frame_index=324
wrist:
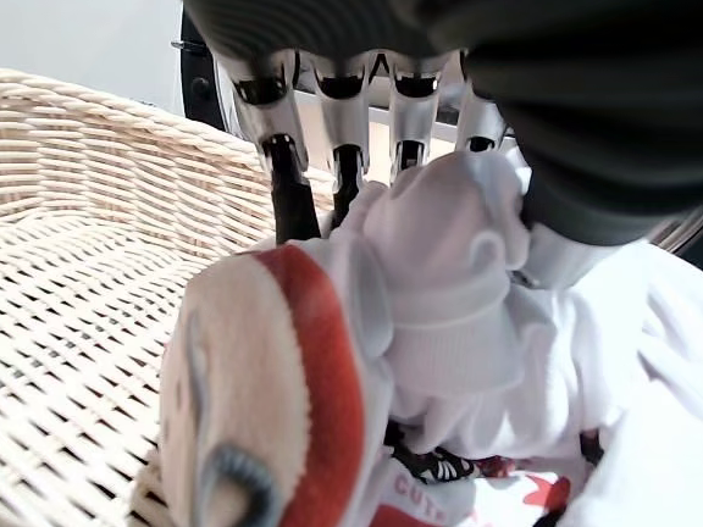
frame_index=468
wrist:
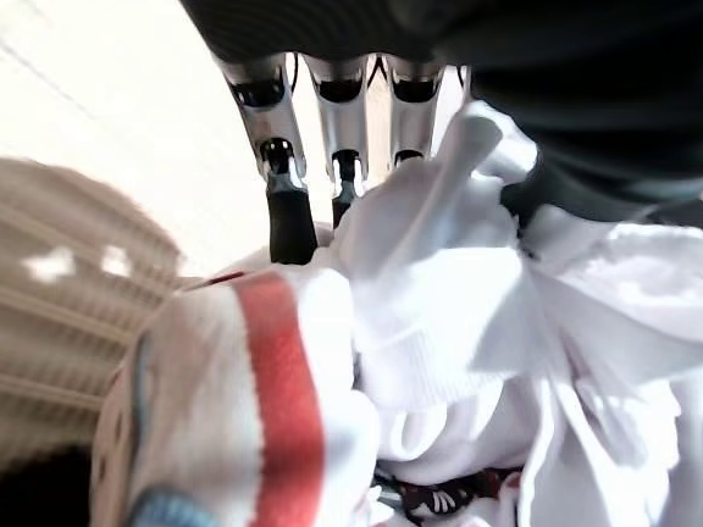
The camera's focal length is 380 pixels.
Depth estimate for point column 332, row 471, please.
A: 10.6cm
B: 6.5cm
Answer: B
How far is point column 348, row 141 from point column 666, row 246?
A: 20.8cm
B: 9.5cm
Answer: B
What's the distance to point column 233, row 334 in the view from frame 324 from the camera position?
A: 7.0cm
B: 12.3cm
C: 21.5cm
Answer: A
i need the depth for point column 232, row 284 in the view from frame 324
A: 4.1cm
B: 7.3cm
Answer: B
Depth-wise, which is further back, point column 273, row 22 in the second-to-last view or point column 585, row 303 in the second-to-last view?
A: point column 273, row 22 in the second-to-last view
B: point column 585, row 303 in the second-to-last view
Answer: B
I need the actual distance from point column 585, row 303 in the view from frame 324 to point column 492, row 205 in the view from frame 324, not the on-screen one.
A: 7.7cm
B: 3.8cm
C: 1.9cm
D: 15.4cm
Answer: B
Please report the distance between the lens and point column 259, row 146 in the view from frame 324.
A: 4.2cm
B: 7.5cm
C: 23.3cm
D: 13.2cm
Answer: D
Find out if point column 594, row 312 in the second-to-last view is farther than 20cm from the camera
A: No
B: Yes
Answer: A
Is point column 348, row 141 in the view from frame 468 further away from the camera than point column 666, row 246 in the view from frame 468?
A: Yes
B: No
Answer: A
